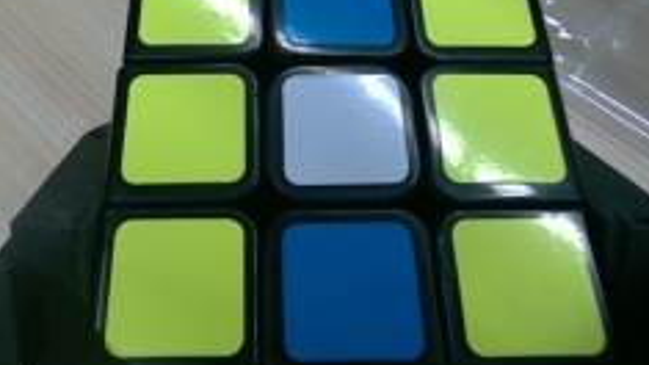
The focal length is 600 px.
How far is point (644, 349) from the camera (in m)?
0.066
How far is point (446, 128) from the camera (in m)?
0.064
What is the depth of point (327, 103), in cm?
6.5
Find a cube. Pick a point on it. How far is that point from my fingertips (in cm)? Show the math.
Where the fingertips would meet: at (317, 153), depth ≈ 11.2 cm
Cube: at (346, 161), depth ≈ 6.2 cm
Ahead = object depth - fingertip depth = 6.2 - 11.2 = -5.0 cm
Right of the fingertips ≈ -0.1 cm
Down from the fingertips ≈ -0.2 cm
Total distance = sqrt(ahead^2 + right^2 + down^2) = sqrt((-5.0)^2 + (-0.1)^2 + (-0.2)^2) = 5.0 cm
